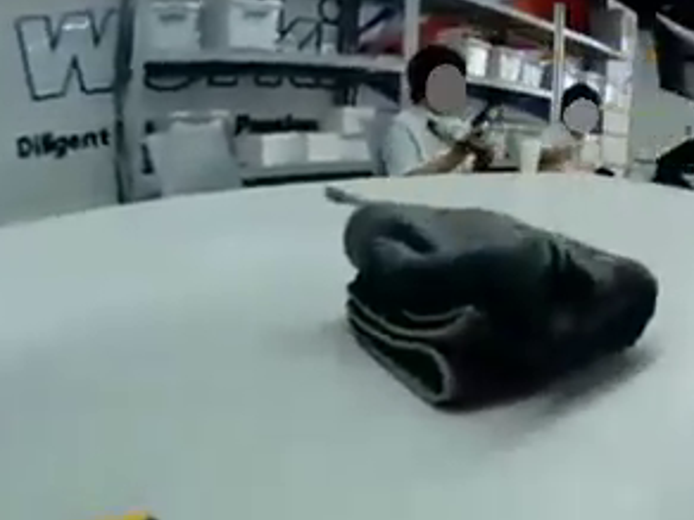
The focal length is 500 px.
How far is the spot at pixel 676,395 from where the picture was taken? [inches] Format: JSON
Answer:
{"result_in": 9.7}
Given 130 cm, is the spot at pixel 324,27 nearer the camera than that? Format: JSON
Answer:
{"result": false}
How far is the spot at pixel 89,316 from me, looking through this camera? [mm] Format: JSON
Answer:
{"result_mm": 409}
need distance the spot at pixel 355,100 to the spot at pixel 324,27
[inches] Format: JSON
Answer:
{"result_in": 21.9}
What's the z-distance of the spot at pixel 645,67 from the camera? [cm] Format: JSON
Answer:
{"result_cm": 509.8}
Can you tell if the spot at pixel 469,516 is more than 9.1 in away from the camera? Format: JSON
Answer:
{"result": false}
